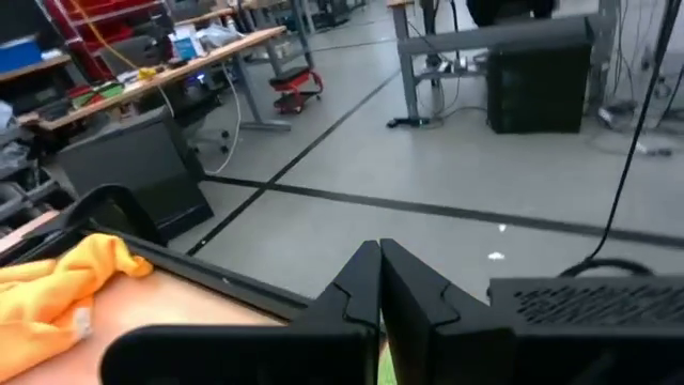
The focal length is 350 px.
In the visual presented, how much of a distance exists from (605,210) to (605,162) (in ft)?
1.246

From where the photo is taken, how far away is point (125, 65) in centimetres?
234.8

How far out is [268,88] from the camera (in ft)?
11.744

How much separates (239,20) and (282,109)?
84.5 centimetres

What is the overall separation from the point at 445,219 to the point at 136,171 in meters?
1.543

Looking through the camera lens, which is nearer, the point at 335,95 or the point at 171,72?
the point at 171,72

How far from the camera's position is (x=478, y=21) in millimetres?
2230

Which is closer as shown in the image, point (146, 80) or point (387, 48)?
point (146, 80)

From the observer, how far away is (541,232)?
1.411m

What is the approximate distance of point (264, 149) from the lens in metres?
2.785

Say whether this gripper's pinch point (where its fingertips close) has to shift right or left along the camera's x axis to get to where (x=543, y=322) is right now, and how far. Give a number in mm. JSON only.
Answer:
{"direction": "right", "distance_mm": 294}

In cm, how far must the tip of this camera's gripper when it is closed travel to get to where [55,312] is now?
37.7

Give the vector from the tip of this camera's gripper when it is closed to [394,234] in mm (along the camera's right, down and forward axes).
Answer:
(233, 163, 1506)

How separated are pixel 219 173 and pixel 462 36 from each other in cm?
192.6

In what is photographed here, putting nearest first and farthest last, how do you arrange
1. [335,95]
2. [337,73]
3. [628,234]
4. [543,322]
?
1. [543,322]
2. [628,234]
3. [335,95]
4. [337,73]

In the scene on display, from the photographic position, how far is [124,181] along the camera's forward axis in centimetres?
171.8

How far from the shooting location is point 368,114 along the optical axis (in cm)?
287.0

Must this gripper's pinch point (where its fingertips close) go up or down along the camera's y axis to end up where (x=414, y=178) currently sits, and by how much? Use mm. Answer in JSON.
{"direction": "up", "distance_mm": 118}

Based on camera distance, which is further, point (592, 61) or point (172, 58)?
point (172, 58)

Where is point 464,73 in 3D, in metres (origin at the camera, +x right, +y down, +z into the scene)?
(0.871, -0.875, 2.462)

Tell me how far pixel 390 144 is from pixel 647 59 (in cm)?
178.2

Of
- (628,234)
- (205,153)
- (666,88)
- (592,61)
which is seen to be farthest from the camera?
(205,153)

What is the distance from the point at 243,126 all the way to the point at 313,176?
4.490ft

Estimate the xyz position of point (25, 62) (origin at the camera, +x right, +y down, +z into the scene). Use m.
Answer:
(-3.068, -1.287, 3.312)

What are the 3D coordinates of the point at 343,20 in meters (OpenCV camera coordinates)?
(0.017, -2.986, 5.882)

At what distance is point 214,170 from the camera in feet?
8.798

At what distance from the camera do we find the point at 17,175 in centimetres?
169.3
